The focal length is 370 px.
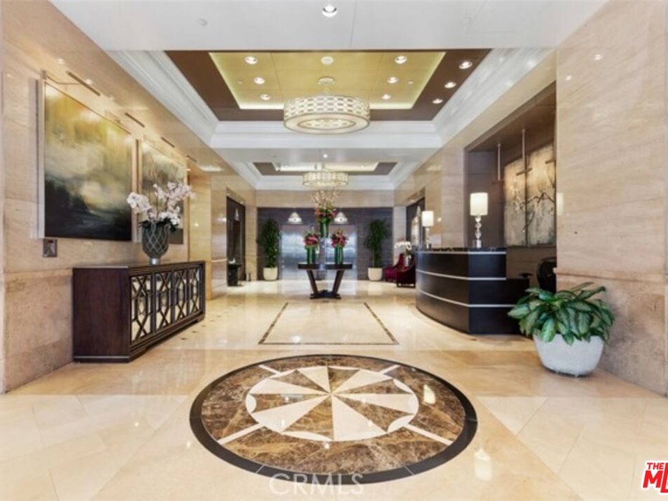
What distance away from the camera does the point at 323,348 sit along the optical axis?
173 inches

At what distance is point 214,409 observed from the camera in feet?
8.79

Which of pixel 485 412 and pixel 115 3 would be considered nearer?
pixel 485 412

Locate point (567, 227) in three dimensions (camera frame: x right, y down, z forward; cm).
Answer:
(258, -26, 416)

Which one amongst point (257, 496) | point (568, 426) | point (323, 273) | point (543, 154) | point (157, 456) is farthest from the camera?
point (323, 273)

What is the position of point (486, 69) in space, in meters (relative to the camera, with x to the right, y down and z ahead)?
(2.26, -2.70, 5.57)

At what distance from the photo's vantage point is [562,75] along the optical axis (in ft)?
13.8

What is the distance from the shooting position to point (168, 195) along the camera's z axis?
4.98 m

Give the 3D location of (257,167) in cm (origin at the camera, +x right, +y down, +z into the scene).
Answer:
(-246, -266, 1174)

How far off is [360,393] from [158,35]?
4165 mm

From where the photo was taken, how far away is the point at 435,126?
7.99 m

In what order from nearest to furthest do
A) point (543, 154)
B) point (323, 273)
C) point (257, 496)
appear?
point (257, 496) < point (543, 154) < point (323, 273)

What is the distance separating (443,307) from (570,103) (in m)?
3.16

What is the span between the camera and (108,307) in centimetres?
379

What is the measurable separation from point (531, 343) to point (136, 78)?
20.3 feet

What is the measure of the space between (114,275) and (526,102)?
6129 millimetres

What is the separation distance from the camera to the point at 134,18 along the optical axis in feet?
11.9

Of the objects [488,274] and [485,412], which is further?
[488,274]

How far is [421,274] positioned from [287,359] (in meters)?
3.83

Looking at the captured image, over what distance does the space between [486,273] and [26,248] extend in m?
5.23

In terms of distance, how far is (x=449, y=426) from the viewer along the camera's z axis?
8.12ft

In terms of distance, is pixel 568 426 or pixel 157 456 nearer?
pixel 157 456

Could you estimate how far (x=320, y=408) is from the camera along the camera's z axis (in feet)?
8.81
